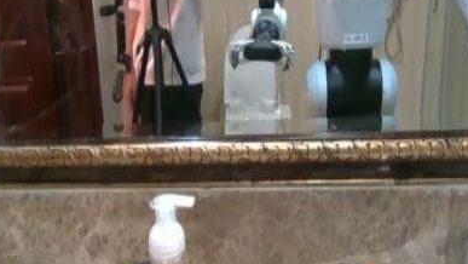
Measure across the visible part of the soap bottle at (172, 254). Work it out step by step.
Actual size ≈ 4.4 cm
Edges: (150, 254), (187, 255)
Apparent size = √((187 - 150)² + (255 - 254)²) = 37 px
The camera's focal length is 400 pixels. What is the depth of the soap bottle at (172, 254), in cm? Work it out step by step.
Distance = focal length × actual size / apparent size = 400 × 4.4 / 37 = 47.6 cm
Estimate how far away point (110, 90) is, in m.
2.000
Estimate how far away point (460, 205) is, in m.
0.541
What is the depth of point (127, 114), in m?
1.849
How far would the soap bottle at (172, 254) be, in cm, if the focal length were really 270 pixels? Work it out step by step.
Distance = focal length × actual size / apparent size = 270 × 4.4 / 37 = 32.1 cm
